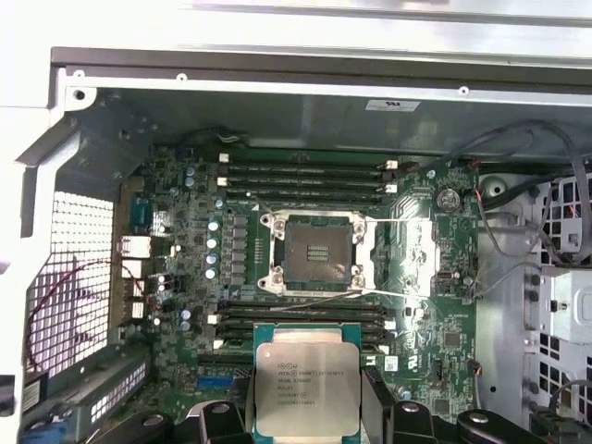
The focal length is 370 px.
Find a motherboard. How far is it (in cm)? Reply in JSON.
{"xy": [262, 233], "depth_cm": 32.1}
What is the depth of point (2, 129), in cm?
17.7
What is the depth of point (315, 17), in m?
0.348
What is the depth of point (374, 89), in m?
0.178
